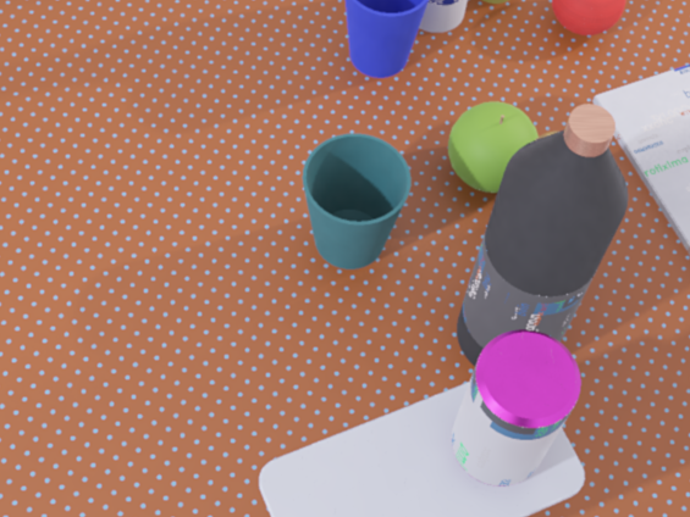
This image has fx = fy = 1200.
From the camera's viewpoint, the farther of the bottle @ (545, 233) and point (585, 496) is point (585, 496).
The cup @ (354, 194) is at a depth of 1.05 m.
The actual distance between point (525, 278) and the cup @ (354, 194) is close to 0.24 m.
The real-world distance between the bottle @ (545, 233) and point (463, 237) is approximately 0.27 m.
The z-distance from the camera to point (655, 168) is 1.10 m.
